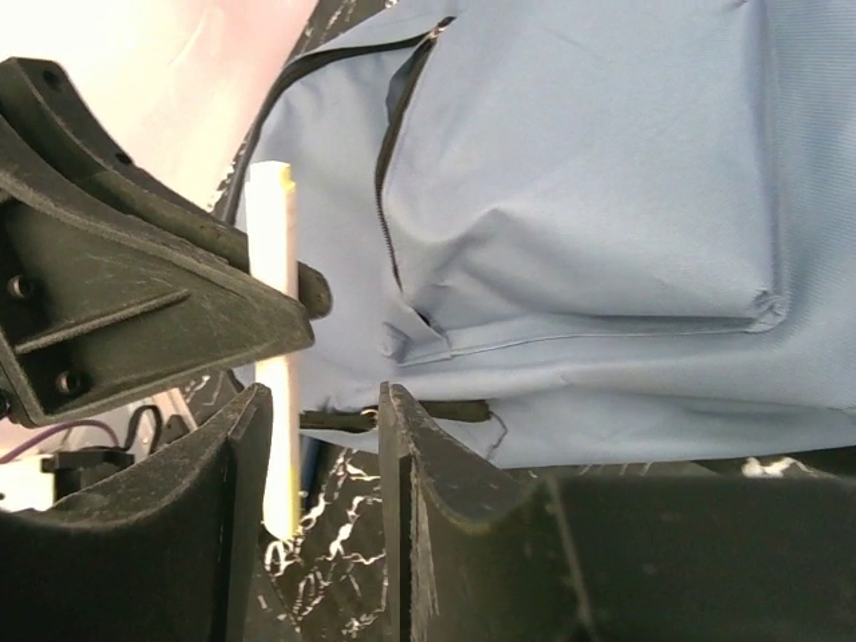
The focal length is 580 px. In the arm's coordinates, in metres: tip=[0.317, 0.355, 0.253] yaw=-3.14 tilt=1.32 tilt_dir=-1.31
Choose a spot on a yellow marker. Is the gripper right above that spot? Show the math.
Yellow marker: pixel (270, 187)
Spot straight below the gripper: (601, 454)
Gap right in the image ≈ 0.005 m (measured in the arm's xy plane; from this camera angle, the point appears left of the landing spot)
Gap up in the image ≈ 0.049 m
Image right, in the arm's axes = (cos(yaw), sin(yaw)) = (cos(-3.14), sin(-3.14)) = (-1.000, -0.002)
Image up, in the arm's axes = (-sin(yaw), cos(yaw)) = (0.002, -1.000)
Move = gap right * image right + gap up * image up = 0.005 * (-1.000, -0.002) + 0.049 * (0.002, -1.000) = (-0.005, -0.049) m
Goal = tip + move = (0.317, 0.355) + (-0.005, -0.049) = (0.312, 0.306) m
Distance to move = sqrt((-0.005)^2 + (-0.049)^2) = 0.049 m
Lined up (within 0.02 m)? 0.049 >= 0.02, so no
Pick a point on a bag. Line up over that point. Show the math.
Bag: pixel (605, 177)
Spot straight below the gripper: (601, 454)
Gap right in the image ≈ 0.049 m
Gap up in the image ≈ 0.088 m
Image right, in the arm's axes = (cos(yaw), sin(yaw)) = (cos(-3.14), sin(-3.14)) = (-1.000, -0.002)
Image up, in the arm's axes = (-sin(yaw), cos(yaw)) = (0.002, -1.000)
Move = gap right * image right + gap up * image up = 0.049 * (-1.000, -0.002) + 0.088 * (0.002, -1.000) = (-0.049, -0.088) m
Goal = tip + move = (0.317, 0.355) + (-0.049, -0.088) = (0.268, 0.267) m
Distance to move = sqrt((-0.049)^2 + (-0.088)^2) = 0.101 m
Lined up before moving (within 0.02 m)? 0.101 >= 0.02, so no
